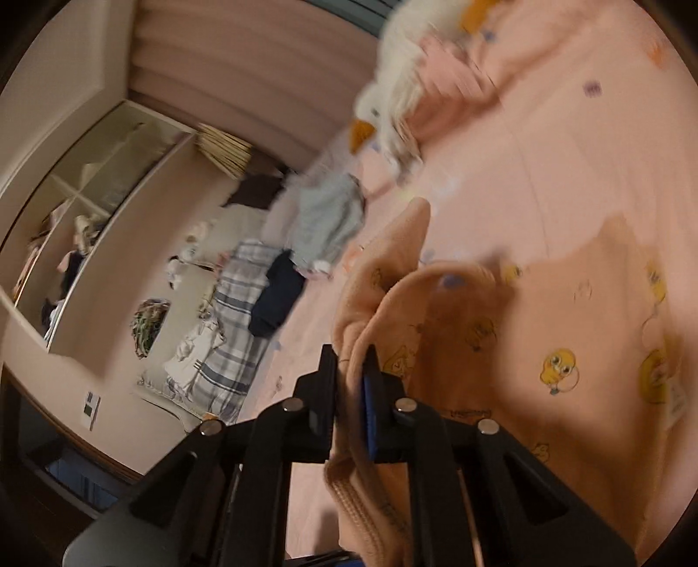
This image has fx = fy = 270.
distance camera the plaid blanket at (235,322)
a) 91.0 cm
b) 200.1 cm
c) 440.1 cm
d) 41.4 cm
a)
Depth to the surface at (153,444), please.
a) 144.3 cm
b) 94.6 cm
b)
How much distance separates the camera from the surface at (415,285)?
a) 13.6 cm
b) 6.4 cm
a)
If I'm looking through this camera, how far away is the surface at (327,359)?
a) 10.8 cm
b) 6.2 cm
a)
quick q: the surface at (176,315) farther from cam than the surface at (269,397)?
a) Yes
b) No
a)
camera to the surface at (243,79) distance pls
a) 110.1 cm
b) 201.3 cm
a)
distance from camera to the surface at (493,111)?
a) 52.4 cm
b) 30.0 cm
b)
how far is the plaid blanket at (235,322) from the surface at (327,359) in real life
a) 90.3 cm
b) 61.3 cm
a)
